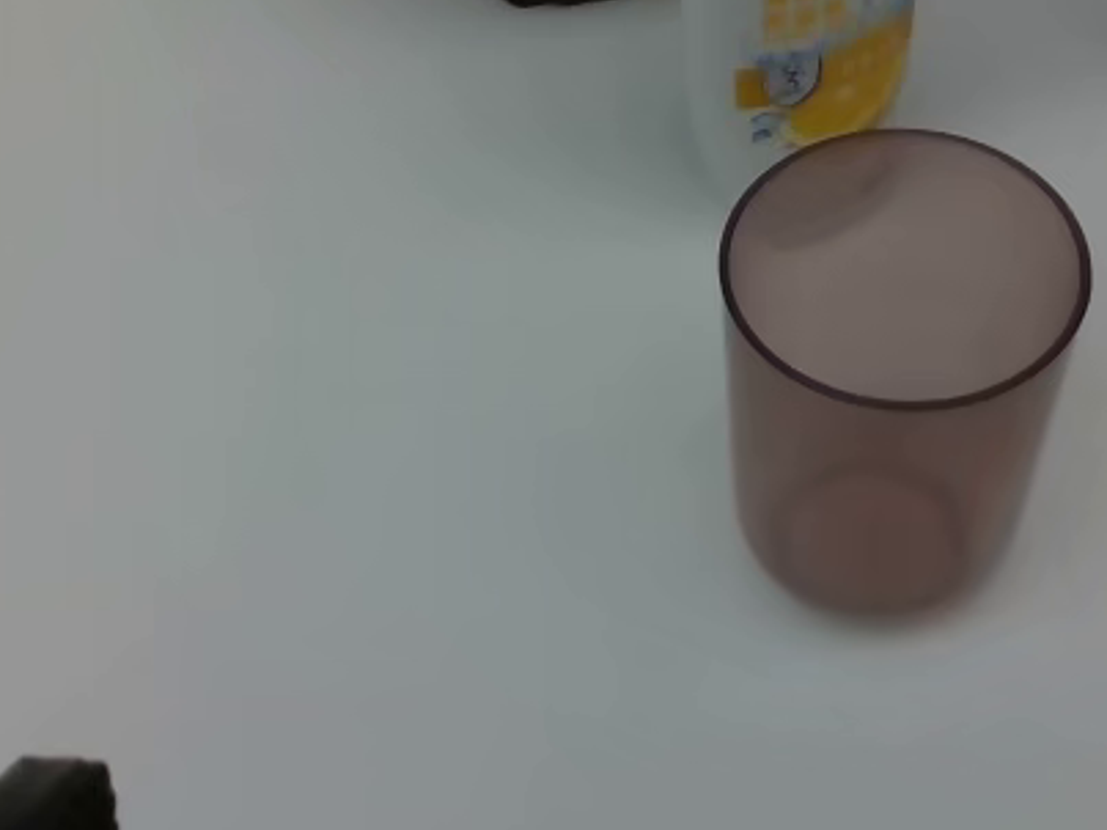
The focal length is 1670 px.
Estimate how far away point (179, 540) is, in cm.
41.2
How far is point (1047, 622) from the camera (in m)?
0.387
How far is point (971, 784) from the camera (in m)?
0.366
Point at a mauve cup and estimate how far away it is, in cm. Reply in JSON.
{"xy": [907, 273], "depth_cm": 36.1}
